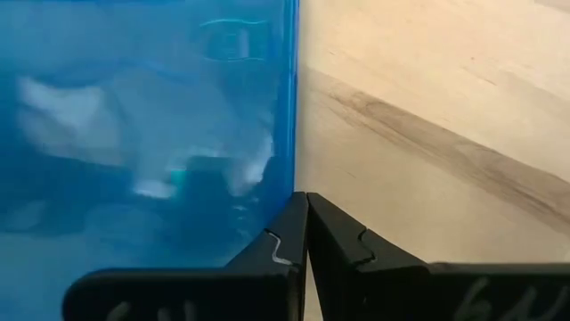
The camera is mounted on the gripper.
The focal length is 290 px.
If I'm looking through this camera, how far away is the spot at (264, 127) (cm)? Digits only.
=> 10.7
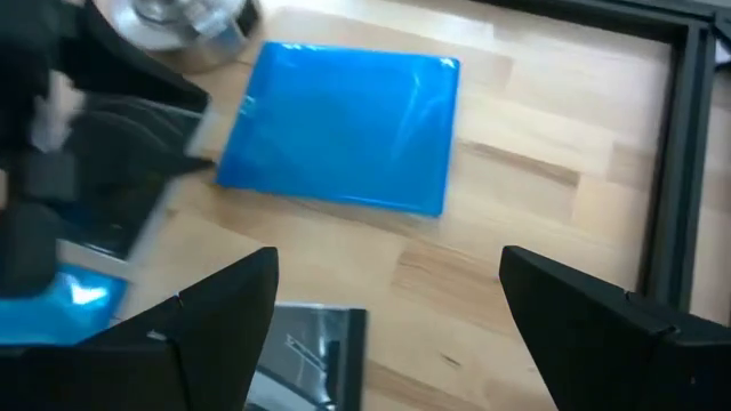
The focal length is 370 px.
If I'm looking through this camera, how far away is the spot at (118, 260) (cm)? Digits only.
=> 27.3
